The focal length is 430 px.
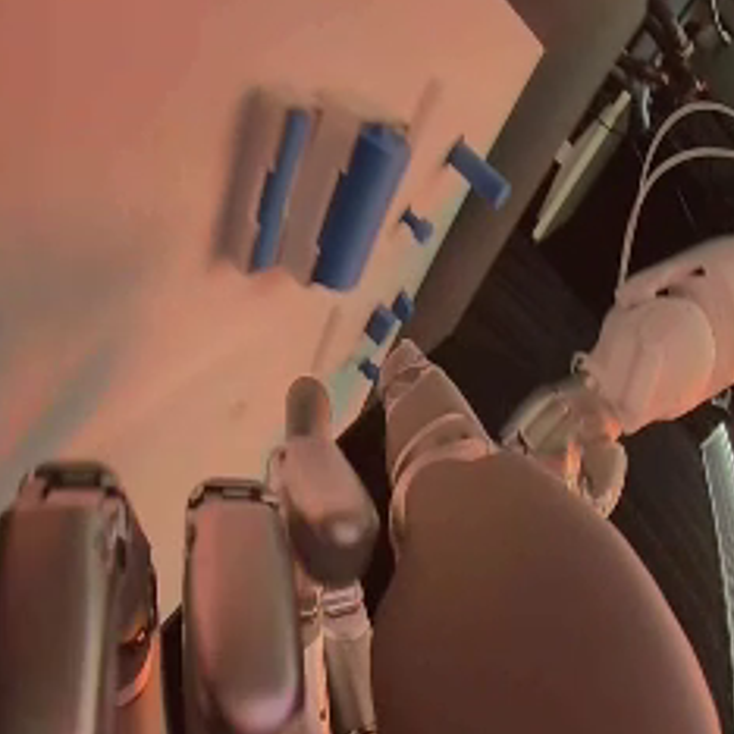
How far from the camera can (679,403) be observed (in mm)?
314

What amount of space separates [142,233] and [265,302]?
87mm

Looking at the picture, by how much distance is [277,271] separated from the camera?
0.657ft

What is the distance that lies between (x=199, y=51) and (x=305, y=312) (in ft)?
0.495

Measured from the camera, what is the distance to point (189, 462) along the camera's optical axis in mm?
219

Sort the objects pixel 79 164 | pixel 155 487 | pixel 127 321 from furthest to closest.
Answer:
pixel 155 487
pixel 127 321
pixel 79 164

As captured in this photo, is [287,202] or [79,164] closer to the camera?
[79,164]

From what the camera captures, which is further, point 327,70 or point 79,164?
point 327,70

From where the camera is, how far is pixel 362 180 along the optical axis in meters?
0.167

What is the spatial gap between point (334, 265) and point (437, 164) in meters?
0.124

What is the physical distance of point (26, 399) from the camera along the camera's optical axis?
0.108m

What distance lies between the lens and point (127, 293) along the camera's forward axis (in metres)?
0.128

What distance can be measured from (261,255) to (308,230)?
0.077 feet

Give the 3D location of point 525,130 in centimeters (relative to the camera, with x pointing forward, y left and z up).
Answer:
(42.0, -16.1, 20.9)

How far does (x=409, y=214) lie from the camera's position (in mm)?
270

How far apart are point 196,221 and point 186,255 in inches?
0.43

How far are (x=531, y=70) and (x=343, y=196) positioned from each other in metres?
0.248

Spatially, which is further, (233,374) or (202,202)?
(233,374)

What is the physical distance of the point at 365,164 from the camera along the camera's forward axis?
16.3 cm

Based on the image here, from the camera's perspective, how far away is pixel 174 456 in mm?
202

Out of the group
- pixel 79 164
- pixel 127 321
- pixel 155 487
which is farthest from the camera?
pixel 155 487

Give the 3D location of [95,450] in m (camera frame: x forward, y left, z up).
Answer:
(0.147, 0.107, -0.021)

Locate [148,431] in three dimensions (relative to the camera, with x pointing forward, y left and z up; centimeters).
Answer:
(17.4, 9.7, -1.9)
